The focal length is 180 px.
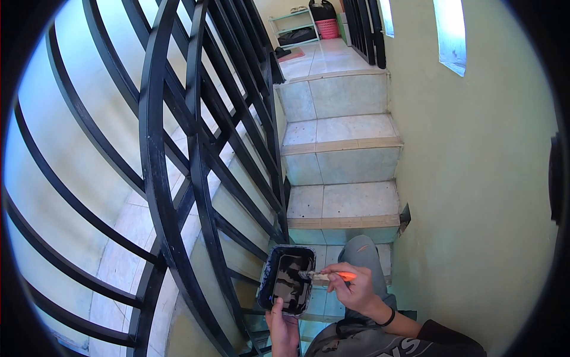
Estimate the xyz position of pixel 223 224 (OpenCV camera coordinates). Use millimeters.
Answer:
(-153, 112, 426)

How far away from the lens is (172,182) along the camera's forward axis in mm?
577

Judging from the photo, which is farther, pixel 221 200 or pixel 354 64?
pixel 354 64

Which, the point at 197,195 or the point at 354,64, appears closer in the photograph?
the point at 197,195

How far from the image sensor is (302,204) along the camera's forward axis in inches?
39.51

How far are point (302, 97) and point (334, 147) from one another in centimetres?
32.6

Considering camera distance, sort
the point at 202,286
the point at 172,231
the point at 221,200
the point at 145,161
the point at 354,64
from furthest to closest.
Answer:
1. the point at 354,64
2. the point at 221,200
3. the point at 202,286
4. the point at 172,231
5. the point at 145,161

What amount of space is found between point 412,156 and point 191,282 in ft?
2.718

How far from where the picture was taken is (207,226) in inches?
15.23

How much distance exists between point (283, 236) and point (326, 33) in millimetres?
2280

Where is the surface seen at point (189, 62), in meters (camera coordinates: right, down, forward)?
(-0.226, -0.278, 0.326)

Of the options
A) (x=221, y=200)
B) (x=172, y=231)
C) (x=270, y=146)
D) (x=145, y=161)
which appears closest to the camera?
(x=145, y=161)

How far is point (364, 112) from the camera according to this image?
2.926 ft

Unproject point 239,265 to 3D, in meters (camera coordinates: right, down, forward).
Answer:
(-0.150, 0.283, 0.541)

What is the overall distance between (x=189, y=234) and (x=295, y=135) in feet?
2.417

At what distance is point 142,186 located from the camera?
10.02 inches

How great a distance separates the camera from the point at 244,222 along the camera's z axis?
58.8 cm

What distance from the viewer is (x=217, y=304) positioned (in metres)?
0.414

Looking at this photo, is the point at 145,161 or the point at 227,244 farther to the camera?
the point at 227,244

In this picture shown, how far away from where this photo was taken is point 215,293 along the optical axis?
1.369 feet

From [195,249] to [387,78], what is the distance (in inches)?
41.15

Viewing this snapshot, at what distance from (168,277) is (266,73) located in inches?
31.76

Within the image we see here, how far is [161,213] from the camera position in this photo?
0.259m
